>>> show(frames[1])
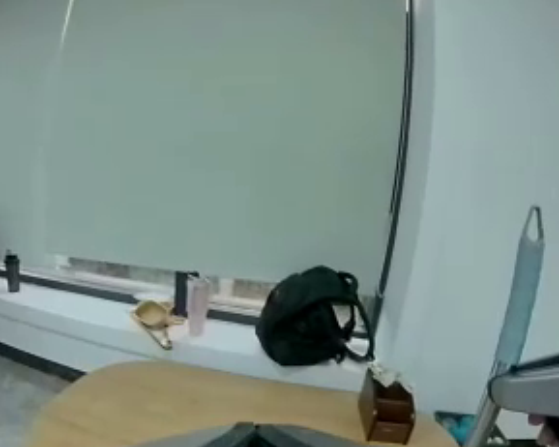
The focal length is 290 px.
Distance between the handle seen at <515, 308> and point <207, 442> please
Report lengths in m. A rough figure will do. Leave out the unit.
0.2
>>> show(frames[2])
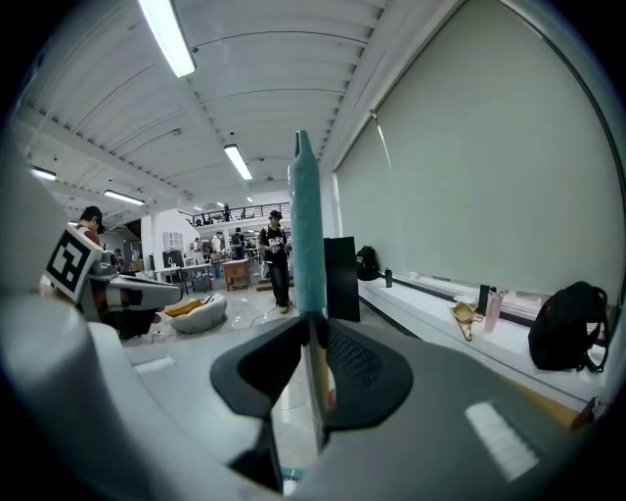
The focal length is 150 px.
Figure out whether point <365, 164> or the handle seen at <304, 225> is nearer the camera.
handle seen at <304, 225>
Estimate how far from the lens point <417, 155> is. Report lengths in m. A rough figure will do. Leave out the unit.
1.0
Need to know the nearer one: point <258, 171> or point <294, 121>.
point <294, 121>
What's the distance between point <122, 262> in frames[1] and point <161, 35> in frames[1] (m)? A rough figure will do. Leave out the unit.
1.1
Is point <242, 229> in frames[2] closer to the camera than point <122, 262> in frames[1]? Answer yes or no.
No
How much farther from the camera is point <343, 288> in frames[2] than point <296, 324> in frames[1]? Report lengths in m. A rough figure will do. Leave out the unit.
0.6
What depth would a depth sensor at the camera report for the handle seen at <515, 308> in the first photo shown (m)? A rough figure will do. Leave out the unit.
0.2
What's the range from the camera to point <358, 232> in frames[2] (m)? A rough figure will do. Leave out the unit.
2.4
